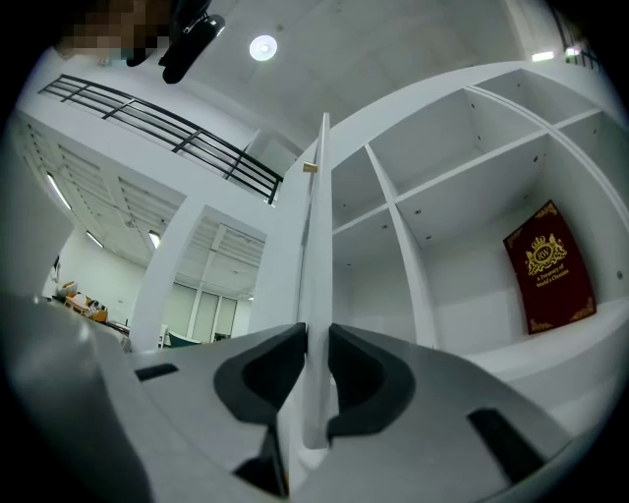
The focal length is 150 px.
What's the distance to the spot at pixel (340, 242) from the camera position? approx. 423mm
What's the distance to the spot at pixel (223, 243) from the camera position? approx. 2291mm
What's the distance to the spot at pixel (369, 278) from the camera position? approx. 534mm
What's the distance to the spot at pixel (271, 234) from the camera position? approx. 1667mm
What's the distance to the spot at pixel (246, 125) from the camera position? approx. 2707mm
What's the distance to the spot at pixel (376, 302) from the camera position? approx. 477mm
